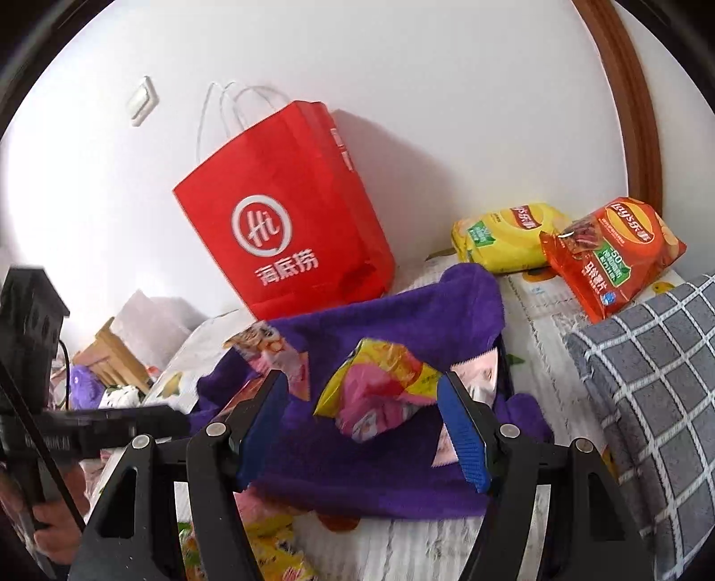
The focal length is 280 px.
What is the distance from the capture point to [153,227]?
1.564 ft

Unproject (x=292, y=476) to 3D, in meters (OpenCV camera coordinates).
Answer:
(-0.057, 0.139, 0.187)

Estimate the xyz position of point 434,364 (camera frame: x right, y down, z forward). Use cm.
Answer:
(6.2, 5.3, 23.3)

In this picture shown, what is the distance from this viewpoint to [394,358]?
193 mm

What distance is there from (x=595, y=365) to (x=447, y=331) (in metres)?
0.145

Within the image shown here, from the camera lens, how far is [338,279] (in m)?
0.349

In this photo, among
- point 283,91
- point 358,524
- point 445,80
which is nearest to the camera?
point 358,524

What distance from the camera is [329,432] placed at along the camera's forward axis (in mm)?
217

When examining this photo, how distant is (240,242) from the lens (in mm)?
335

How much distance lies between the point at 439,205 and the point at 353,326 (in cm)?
22.3

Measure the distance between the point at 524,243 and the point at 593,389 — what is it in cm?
19.3

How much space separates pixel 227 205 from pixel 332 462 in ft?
1.023

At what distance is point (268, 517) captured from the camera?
0.148 meters

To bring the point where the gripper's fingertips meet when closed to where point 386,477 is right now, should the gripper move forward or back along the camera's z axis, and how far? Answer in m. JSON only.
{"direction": "forward", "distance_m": 0.035}

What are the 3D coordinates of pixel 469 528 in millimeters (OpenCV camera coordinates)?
(64, 134, 115)

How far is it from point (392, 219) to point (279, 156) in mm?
201

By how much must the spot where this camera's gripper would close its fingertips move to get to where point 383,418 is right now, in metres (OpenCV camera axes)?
(0.013, 0.041, 0.047)

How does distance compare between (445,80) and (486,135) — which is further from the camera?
(486,135)

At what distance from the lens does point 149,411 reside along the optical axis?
0.112 m

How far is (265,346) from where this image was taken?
10.10 inches

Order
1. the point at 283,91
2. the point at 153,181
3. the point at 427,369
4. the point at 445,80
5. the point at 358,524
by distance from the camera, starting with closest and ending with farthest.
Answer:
1. the point at 358,524
2. the point at 427,369
3. the point at 445,80
4. the point at 283,91
5. the point at 153,181

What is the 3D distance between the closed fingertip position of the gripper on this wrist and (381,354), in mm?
64

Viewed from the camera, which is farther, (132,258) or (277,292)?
(132,258)

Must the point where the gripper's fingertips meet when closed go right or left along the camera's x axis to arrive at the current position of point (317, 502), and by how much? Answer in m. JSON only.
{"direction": "left", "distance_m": 0.031}

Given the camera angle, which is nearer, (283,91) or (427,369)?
(427,369)

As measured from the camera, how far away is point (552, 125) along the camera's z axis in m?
0.267

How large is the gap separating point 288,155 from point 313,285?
0.169 meters
